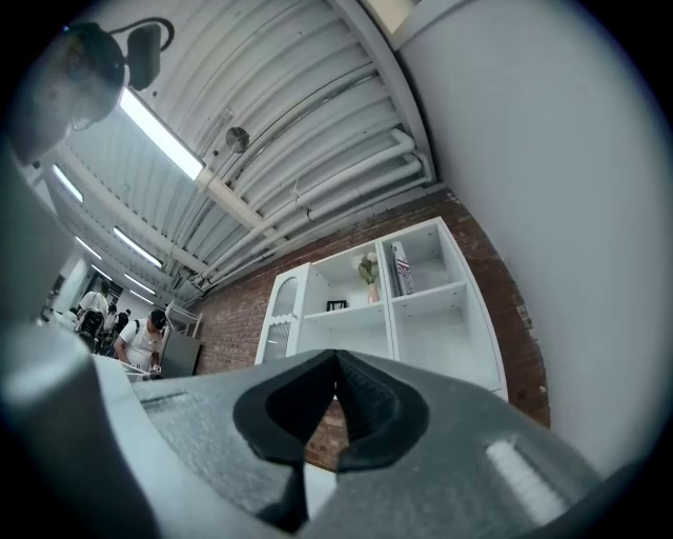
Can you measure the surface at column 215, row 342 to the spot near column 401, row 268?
approx. 2.56m
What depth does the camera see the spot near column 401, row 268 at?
approx. 0.60m
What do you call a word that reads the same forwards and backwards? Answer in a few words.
a palindrome
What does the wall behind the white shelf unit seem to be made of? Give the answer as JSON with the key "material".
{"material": "brick"}
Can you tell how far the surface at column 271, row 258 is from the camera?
approx. 2.05m
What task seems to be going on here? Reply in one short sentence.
A gripper with closed jaws is being held facing a white shelf unit, perhaps about to handle something there.
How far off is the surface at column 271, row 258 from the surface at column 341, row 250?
approx. 1.14m
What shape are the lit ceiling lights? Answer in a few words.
long, thin straight bars
